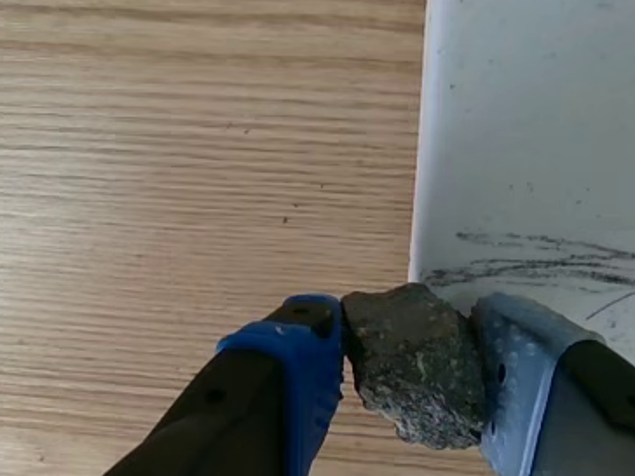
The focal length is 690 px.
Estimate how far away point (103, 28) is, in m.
0.108
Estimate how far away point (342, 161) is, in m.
0.115
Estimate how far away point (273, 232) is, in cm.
12.4
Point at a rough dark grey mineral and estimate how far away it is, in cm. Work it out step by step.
Location: (410, 344)
Endpoints: (402, 287), (428, 445)
Span in pixels = sqrt((428 - 402)^2 + (445 - 287)^2) = 160 px
Real span: about 3.0 cm
Distance from the camera = focal length * real span / span in pixels = 690 * 3.0 / 160 = 12.9 cm
